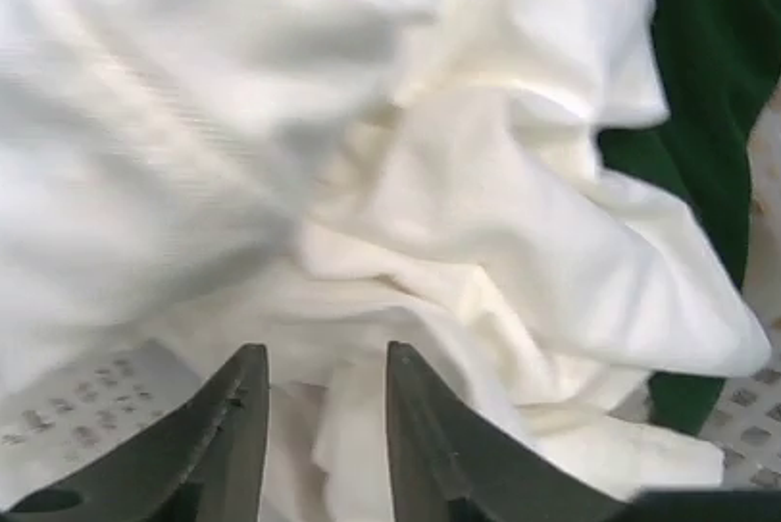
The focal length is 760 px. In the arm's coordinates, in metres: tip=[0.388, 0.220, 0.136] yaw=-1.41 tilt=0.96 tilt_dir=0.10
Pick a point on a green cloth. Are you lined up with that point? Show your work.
Green cloth: at (724, 16)
Spot straight below the gripper: (318, 357)
Offset right in the image ≈ 0.112 m
Offset up in the image ≈ 0.092 m
Image right, in the arm's axes = (cos(yaw), sin(yaw)) = (cos(-1.41), sin(-1.41)) = (0.160, -0.987)
Image up, in the arm's axes = (-sin(yaw), cos(yaw)) = (0.987, 0.160)
Move = offset right × image right + offset up × image up = 0.112 × (0.160, -0.987) + 0.092 × (0.987, 0.160) = (0.109, -0.096) m
Goal = tip + move = (0.388, 0.220) + (0.109, -0.096) = (0.497, 0.124) m
Length of the move = √(0.109² + (-0.096)²) = 0.145 m
Lined up (within 0.02 m)? 0.145 ≥ 0.02, so no
